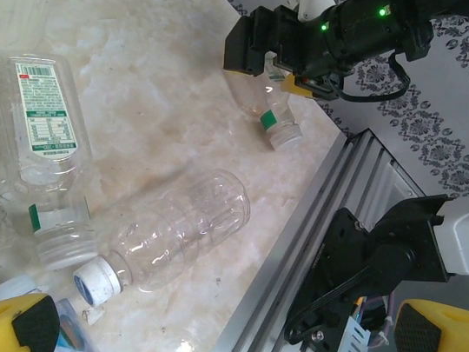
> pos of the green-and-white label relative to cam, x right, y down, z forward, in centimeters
(-12.1, -3.3, 24.1)
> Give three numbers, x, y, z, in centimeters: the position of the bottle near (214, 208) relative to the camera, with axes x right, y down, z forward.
(-0.8, 1.9, 33.0)
